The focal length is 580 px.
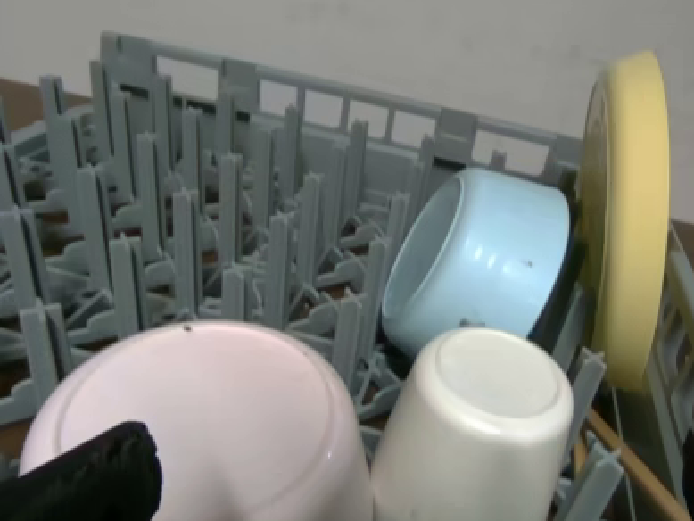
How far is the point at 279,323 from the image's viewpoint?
33.7 cm

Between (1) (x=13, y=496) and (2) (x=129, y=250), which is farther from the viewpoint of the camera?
(2) (x=129, y=250)

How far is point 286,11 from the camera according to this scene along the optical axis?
0.57 metres

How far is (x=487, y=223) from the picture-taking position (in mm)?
254

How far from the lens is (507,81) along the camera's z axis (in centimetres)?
55.0

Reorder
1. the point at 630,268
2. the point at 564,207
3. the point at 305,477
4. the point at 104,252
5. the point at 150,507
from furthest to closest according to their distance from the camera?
the point at 104,252 → the point at 564,207 → the point at 630,268 → the point at 305,477 → the point at 150,507

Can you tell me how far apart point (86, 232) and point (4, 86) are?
420 millimetres

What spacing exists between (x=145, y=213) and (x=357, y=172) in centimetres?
16.0

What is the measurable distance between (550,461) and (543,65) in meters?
0.45

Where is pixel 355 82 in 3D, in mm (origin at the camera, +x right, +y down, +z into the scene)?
(11, -180, 589)

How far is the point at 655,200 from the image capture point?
0.22 meters

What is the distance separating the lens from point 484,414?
179 mm

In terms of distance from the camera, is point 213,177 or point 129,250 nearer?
point 129,250

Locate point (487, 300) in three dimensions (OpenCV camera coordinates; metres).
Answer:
(0.062, 0.017, 0.247)

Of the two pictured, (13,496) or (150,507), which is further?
(150,507)

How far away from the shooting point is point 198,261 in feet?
1.11

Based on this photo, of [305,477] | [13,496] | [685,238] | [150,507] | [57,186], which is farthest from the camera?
[685,238]

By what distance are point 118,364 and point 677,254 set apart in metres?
0.28

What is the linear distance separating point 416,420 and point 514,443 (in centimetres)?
3.3

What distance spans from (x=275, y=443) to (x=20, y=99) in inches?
23.52

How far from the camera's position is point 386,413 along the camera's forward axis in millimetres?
303

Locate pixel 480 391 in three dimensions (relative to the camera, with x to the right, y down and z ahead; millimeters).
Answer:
(44, 43, 187)

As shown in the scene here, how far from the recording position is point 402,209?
33.8 centimetres
